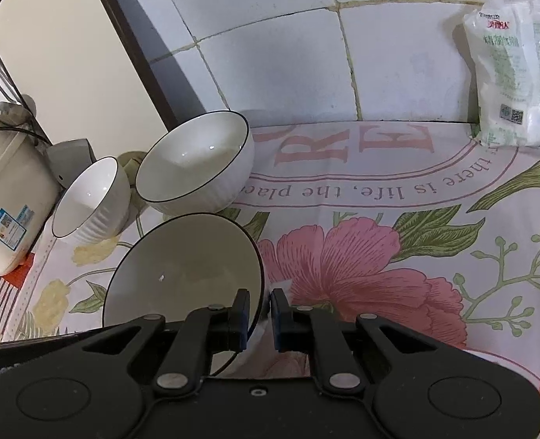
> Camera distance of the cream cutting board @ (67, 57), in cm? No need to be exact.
25
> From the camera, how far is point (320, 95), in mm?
291
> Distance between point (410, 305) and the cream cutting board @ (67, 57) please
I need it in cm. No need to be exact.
43
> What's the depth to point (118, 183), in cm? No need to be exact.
28
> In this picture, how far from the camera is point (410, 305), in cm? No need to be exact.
17
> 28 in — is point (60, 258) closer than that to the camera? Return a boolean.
True
